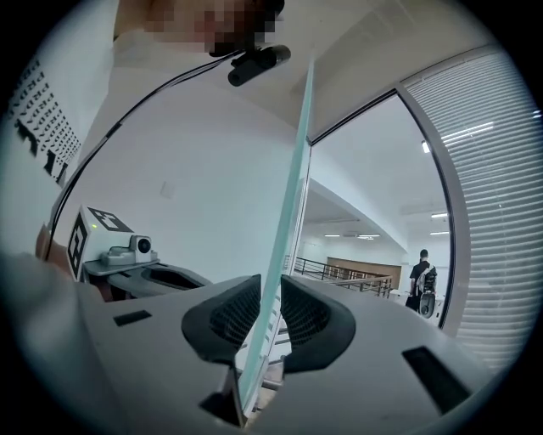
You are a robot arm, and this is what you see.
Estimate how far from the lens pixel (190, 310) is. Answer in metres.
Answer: 0.05
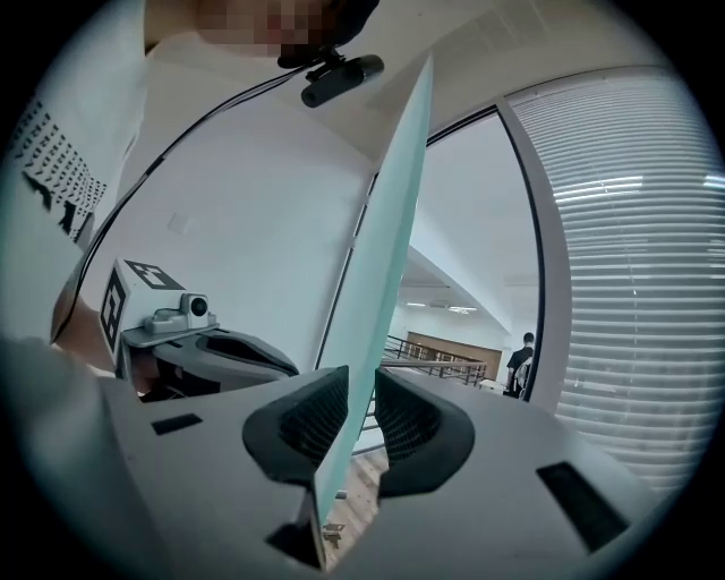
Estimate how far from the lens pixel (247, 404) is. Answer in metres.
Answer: 0.06
